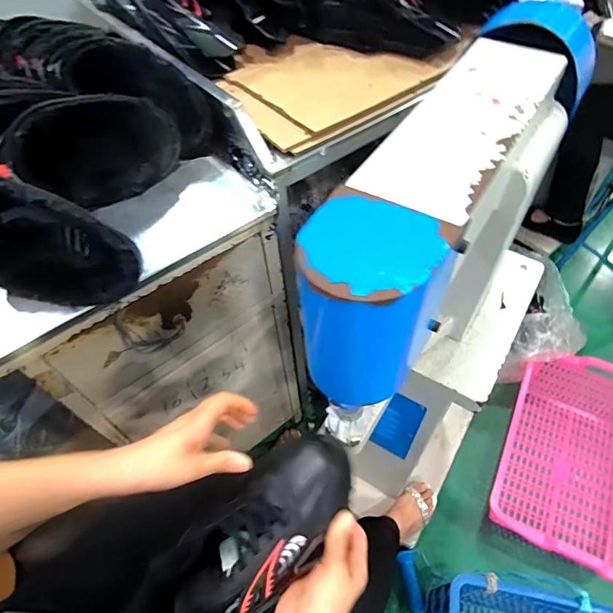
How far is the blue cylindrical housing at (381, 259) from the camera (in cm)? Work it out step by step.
Endpoints: (360, 195), (360, 408)
Physical size ~ 15.9 cm
Apparent size = 408 - 195 = 213 px
Focal length ~ 420 px
Depth = focal length * physical size / apparent size = 420 * 15.9 / 213 = 31.4 cm
